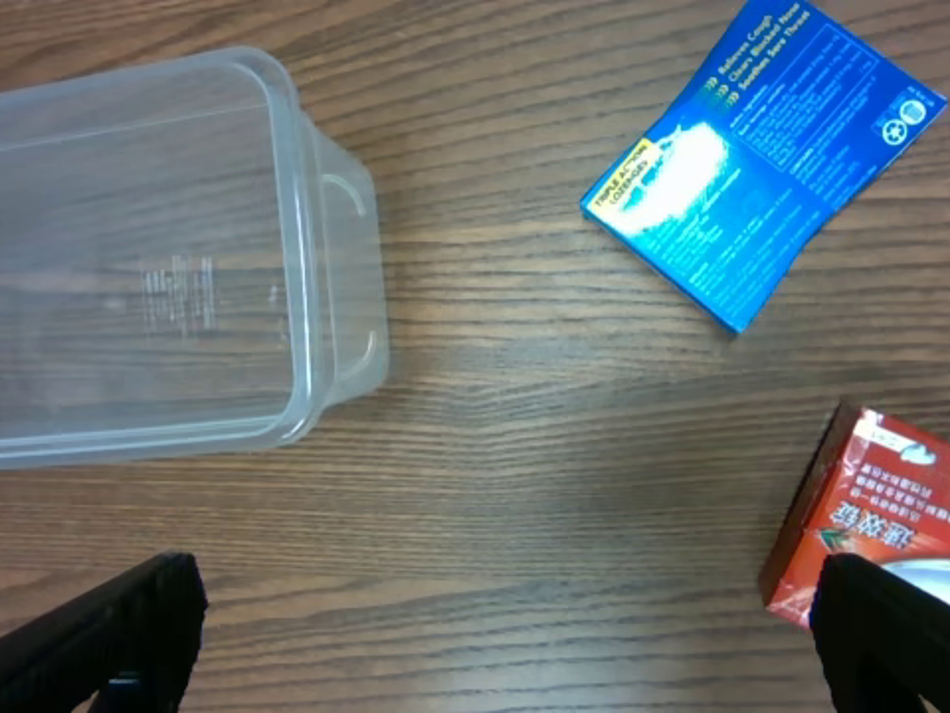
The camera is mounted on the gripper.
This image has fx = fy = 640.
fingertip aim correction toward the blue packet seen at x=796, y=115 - right 11.0 cm and up 5.3 cm
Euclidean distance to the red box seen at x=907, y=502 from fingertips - 20.0 cm
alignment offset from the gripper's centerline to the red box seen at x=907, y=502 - right 14.6 cm and down 7.3 cm
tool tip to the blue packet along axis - 18.2 cm
